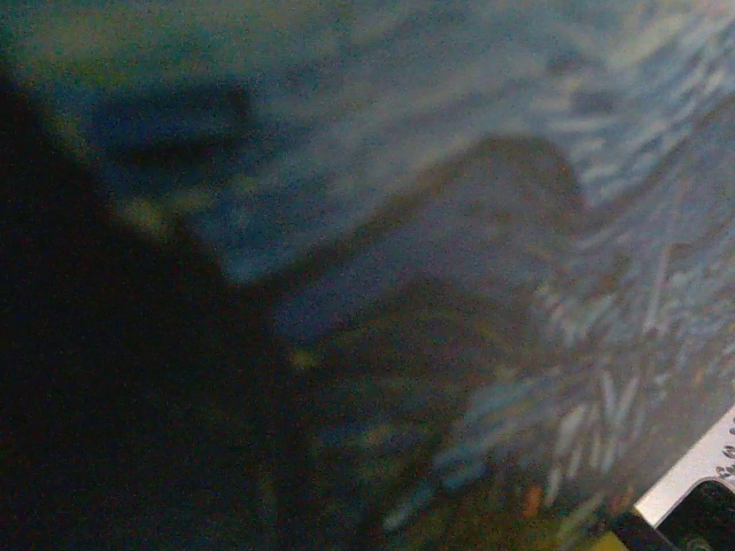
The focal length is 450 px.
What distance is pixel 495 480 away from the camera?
7.3 cm

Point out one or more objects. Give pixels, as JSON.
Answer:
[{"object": "tin", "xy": [484, 172]}]
